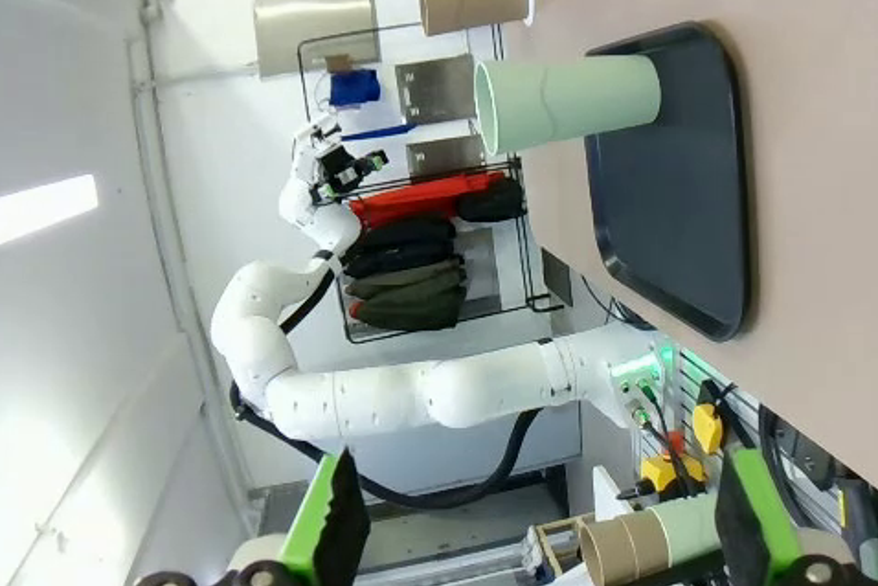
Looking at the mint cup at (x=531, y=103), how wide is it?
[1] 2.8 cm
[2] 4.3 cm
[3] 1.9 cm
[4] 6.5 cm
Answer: 4
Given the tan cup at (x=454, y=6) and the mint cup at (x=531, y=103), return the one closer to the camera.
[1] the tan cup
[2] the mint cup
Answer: 2
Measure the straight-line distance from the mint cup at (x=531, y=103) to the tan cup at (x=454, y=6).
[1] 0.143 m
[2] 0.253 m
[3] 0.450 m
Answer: 3
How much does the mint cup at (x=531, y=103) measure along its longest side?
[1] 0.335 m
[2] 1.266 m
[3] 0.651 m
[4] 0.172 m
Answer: 4
